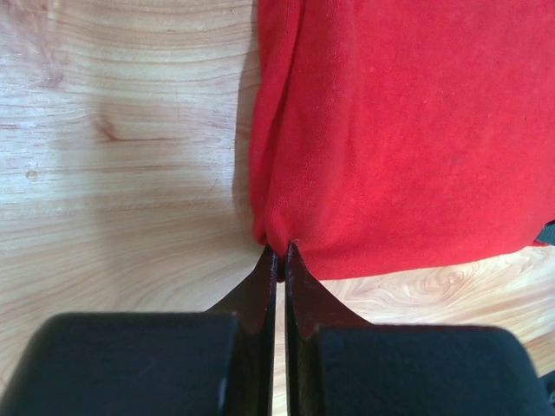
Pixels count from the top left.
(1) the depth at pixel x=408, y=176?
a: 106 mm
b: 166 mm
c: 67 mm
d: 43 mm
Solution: b: 166 mm
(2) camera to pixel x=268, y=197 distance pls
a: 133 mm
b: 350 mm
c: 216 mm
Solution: a: 133 mm
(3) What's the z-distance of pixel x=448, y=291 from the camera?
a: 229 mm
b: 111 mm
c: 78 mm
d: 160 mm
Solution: a: 229 mm
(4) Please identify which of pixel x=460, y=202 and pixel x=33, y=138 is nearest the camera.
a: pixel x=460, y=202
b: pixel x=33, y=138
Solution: b: pixel x=33, y=138
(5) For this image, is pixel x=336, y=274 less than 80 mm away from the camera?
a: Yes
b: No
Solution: b: No
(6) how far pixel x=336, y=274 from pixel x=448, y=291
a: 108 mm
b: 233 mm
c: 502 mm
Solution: a: 108 mm
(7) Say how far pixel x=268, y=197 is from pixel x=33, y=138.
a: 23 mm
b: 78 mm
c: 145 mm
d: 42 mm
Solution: b: 78 mm
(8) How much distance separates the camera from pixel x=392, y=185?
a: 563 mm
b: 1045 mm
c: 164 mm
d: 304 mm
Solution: c: 164 mm
